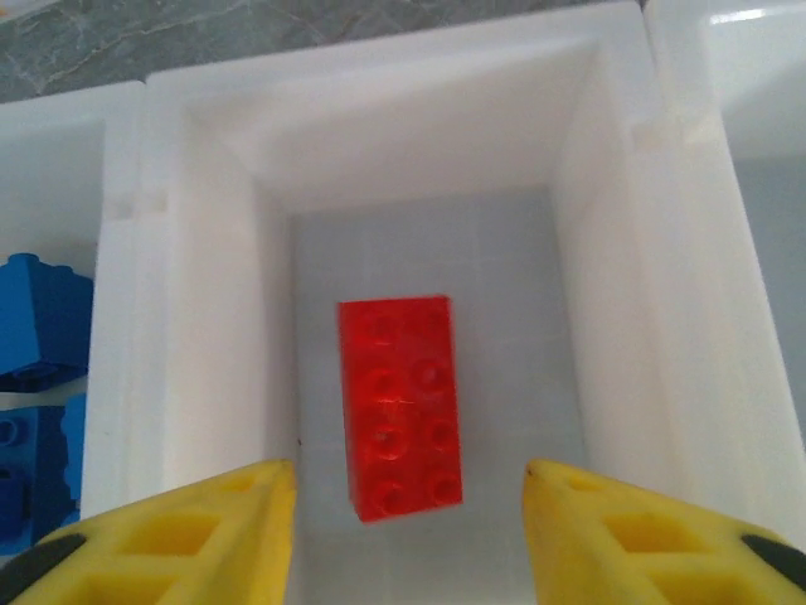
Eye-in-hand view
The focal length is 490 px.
The remaining forward travel before the fingers are even with the red lego at <396, 402> is 3.7 cm.
